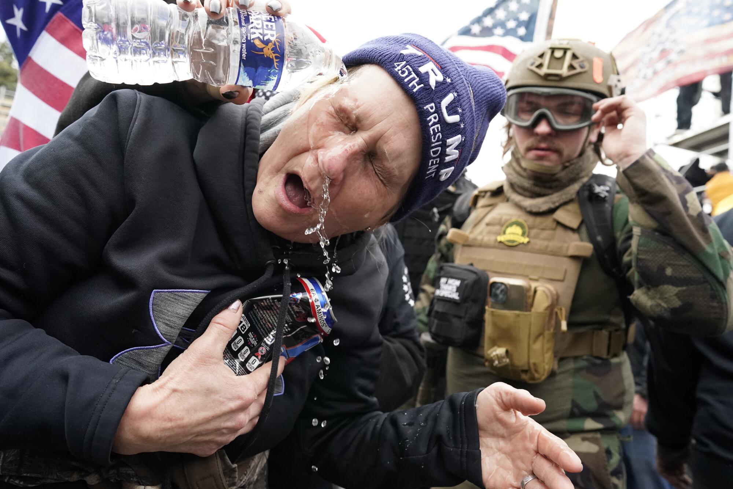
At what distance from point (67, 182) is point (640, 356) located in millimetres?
5520

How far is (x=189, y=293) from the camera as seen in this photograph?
4.64 ft

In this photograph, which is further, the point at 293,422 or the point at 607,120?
the point at 607,120

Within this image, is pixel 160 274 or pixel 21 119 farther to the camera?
pixel 21 119

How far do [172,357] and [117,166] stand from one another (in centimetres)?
55

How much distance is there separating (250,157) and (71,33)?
217cm

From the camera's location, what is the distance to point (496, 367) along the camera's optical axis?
2.81 m

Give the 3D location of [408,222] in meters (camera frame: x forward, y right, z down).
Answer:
(4.70, 0.37, -0.20)

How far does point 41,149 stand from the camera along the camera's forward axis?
52.7 inches

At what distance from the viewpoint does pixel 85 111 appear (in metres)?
1.75

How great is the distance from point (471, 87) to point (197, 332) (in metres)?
1.16

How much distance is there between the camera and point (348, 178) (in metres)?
1.54

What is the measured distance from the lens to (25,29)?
2.89 meters

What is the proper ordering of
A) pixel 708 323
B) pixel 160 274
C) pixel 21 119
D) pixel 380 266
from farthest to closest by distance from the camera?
pixel 21 119 > pixel 708 323 > pixel 380 266 > pixel 160 274

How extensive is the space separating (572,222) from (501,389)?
5.11ft

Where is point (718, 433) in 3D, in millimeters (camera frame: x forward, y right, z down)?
(2785, 1861, 997)

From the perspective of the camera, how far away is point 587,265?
112 inches

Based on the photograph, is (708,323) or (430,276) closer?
(708,323)

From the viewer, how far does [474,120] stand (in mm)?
1735

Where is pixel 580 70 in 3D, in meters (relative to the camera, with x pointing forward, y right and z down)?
(3.17, 1.29, -1.05)

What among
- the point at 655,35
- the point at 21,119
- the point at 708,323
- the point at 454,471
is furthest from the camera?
the point at 655,35

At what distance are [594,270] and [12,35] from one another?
11.2 feet

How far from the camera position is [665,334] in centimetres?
331
